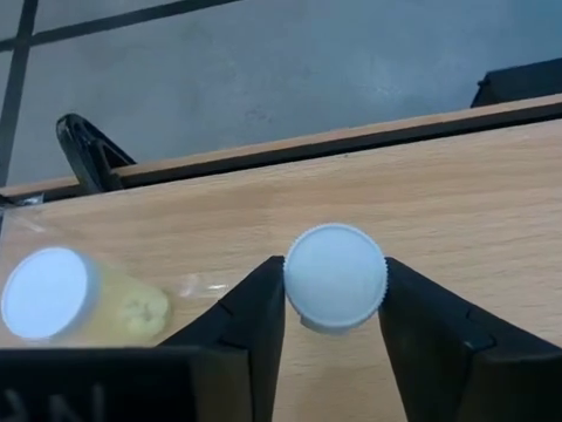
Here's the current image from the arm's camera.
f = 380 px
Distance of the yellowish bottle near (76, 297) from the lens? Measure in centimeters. About 10.8 centimeters.
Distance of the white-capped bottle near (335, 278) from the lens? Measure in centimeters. About 9.3 centimeters.
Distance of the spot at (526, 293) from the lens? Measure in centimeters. About 14.3 centimeters.
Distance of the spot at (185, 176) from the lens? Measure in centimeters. About 22.1 centimeters.
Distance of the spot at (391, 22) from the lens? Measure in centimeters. About 128.4 centimeters.
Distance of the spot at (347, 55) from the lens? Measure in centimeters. About 126.4 centimeters.
